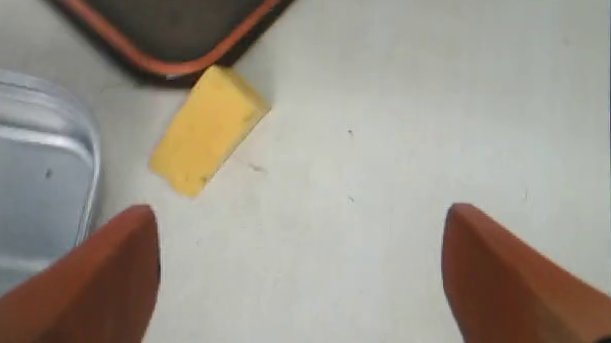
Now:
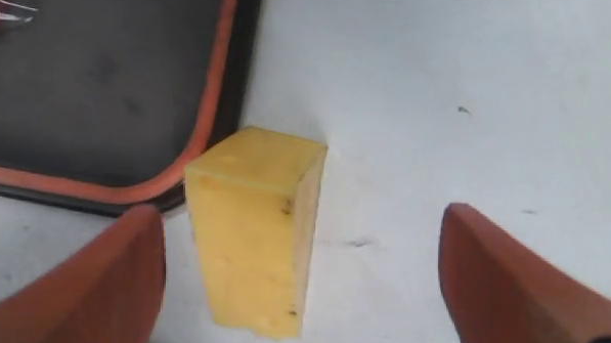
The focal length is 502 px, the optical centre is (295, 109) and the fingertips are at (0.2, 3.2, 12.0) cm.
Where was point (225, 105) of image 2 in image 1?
[232, 52]
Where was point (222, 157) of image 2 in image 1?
[227, 75]
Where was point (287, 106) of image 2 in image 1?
[263, 74]
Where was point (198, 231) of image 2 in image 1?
[187, 106]
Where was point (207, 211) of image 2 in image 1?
[202, 97]
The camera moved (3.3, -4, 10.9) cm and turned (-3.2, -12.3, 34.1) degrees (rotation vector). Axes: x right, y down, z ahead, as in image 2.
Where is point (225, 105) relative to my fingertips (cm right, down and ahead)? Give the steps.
Match in image 1: (232, 52)
Lens distortion: small
Without the rotation = (232, 52) rotated by (3.2, 12.3, -34.1) degrees = (305, 40)
Parallax in x = 305 - 225 = 80 px
Pixels from centre = 305 - 295 = 10 px
Depth = (focal length * move right - pixels from centre * move ahead) / parallax = (502 * 3.3 - 10 * 10.9) / 80 = (1656.6 - 109) / 80 = 1547.6 / 80 = 19.3 cm
Right of the camera = (x - centre x) * depth / focal length = (225 - 295) * 19.3 / 502 = -2.7 cm
Down from the camera = (y - centre y) * depth / focal length = (105 - 109) * 19.3 / 502 = -0.2 cm
From the fingertips = (right, down, depth) - fingertips = (-2.7, -0.2, 19.3) - (0.2, 3.2, 12.0) = (-2.9, -3.4, 7.3) cm
Between the fingers? no
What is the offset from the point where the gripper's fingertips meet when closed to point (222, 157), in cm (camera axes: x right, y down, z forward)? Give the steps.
Match in image 1: (227, 75)
Lens distortion: small
Without the rotation = (227, 75) rotated by (3.2, 12.3, -34.1) degrees = (314, 61)
Parallax in y = 61 - 157 = -96 px
Pixels from centre = 61 - 109 = -48 px
Depth = (focal length * move down - pixels from centre * move ahead) / parallax = (502 * (-4) - (-48) * 10.9) / (-96) = (-2008 - (-523.2)) / (-96) = -1484.8 / (-96) = 15.5 cm
Right of the camera = (x - centre x) * depth / focal length = (222 - 295) * 15.5 / 502 = -2.3 cm
Down from the camera = (y - centre y) * depth / focal length = (157 - 109) * 15.5 / 502 = 1.5 cm
From the fingertips = (right, down, depth) - fingertips = (-2.3, 1.5, 15.5) - (0.2, 3.2, 12.0) = (-2.5, -1.7, 3.5) cm
Between the fingers? no
